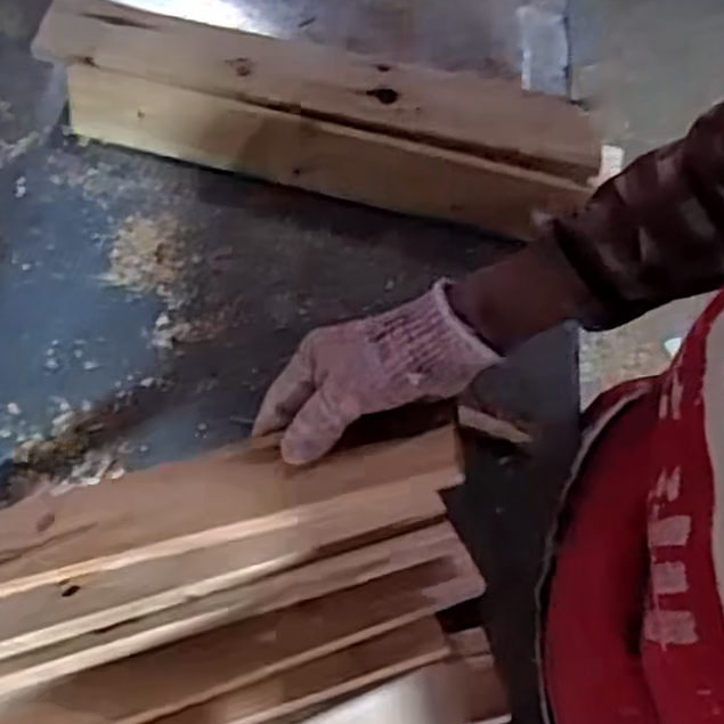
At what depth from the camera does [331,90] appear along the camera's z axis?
74.8cm

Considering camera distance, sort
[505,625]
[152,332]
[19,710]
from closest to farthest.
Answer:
[19,710], [505,625], [152,332]

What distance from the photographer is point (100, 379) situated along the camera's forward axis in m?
0.730

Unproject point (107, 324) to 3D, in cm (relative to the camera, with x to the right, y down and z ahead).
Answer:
(-22.2, -3.3, 74.8)

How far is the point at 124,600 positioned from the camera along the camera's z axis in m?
0.621

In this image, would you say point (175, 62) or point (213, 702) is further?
point (175, 62)

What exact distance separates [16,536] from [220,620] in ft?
0.502

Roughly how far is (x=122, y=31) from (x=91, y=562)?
488 mm

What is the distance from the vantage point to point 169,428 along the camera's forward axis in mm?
718

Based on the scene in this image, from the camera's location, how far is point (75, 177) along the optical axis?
2.601 ft

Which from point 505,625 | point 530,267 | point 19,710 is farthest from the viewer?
point 505,625

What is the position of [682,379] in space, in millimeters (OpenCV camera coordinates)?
(112, 6, 303)

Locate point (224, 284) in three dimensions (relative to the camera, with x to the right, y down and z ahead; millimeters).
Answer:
(-123, -69, 765)

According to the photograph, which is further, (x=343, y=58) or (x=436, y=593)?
(x=343, y=58)

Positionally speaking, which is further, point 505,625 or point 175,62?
point 175,62

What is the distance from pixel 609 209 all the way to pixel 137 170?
49.4 centimetres

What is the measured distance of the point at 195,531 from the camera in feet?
1.720

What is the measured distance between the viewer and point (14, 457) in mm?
701

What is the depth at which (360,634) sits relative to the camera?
0.632 meters

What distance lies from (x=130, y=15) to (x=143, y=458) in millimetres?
412

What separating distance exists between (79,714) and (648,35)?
60.41 inches

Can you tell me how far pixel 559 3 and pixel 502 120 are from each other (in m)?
0.234

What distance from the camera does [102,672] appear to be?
603 mm
